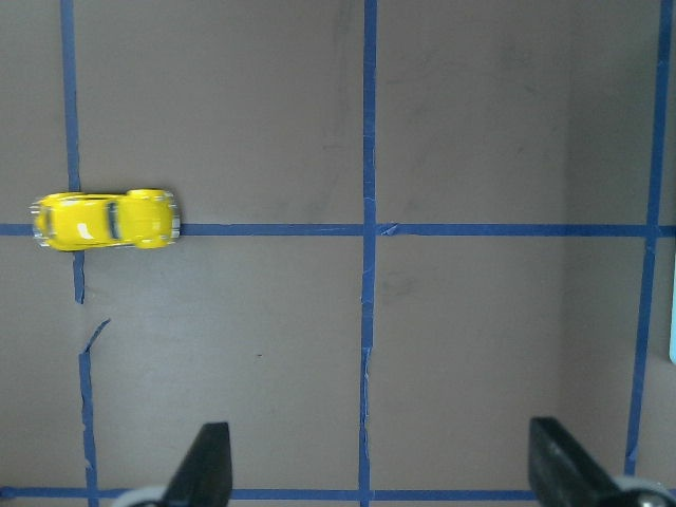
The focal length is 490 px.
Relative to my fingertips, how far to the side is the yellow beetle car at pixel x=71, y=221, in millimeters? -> 225 mm to the left
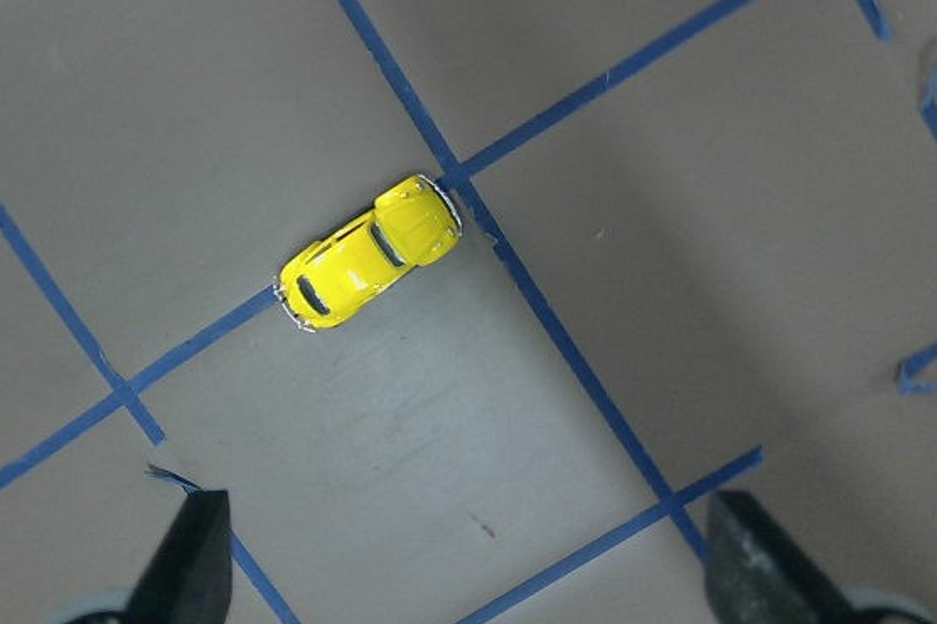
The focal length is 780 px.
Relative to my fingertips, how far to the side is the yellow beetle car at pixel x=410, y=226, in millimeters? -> 10 mm to the left
